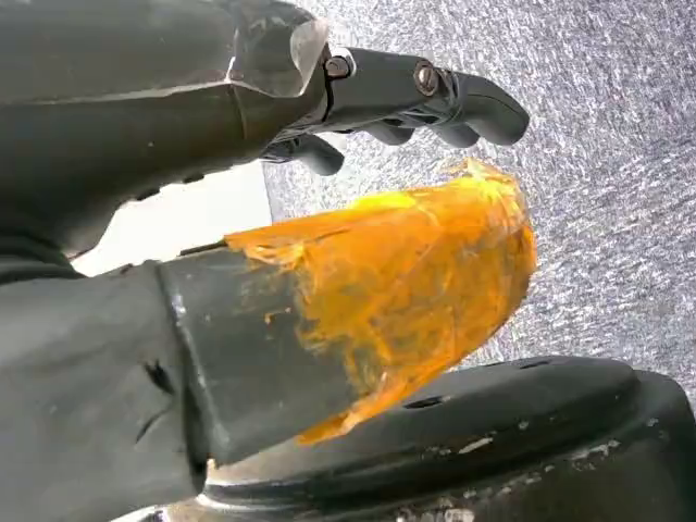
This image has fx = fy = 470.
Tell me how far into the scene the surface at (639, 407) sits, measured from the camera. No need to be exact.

7 cm

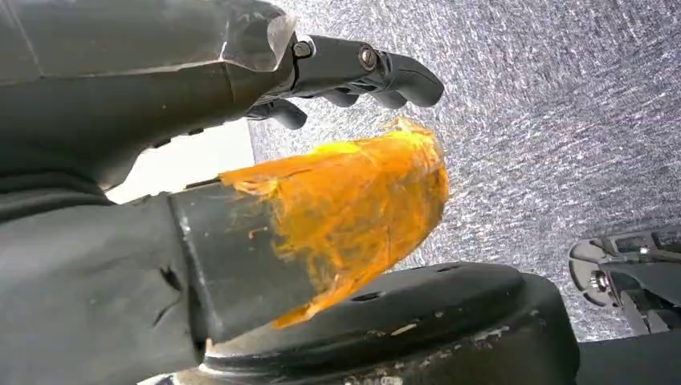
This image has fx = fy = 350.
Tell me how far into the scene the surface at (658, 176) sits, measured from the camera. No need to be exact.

41 cm

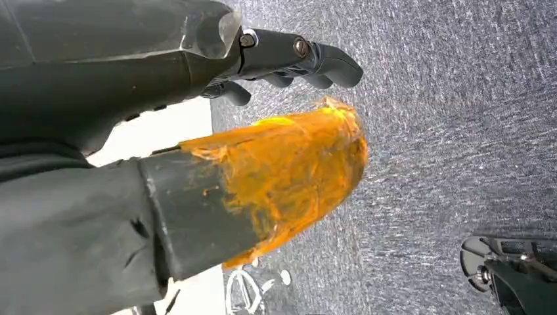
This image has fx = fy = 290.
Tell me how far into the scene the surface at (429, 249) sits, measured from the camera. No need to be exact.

52 cm

